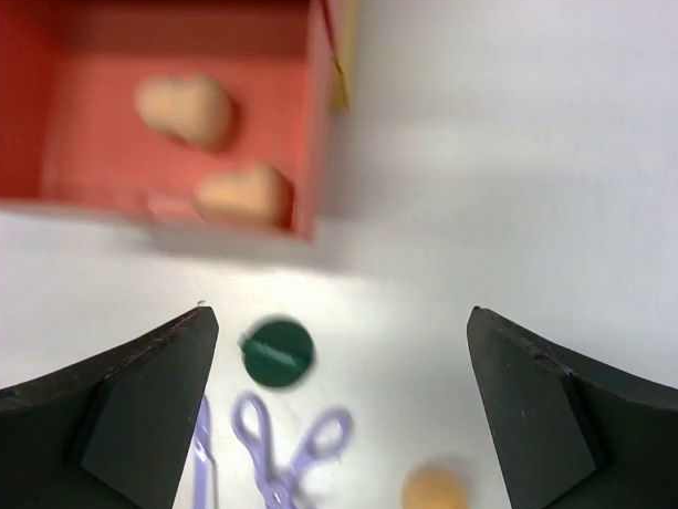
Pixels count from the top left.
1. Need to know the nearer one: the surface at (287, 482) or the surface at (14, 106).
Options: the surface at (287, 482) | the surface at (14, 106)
the surface at (14, 106)
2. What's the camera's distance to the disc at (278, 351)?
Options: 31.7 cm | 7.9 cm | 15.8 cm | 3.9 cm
31.7 cm
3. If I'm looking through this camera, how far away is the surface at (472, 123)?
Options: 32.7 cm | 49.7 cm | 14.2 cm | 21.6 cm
32.7 cm
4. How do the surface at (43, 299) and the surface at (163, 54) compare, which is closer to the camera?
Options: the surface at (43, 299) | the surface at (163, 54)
the surface at (163, 54)
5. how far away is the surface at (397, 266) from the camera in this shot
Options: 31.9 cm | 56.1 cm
31.9 cm
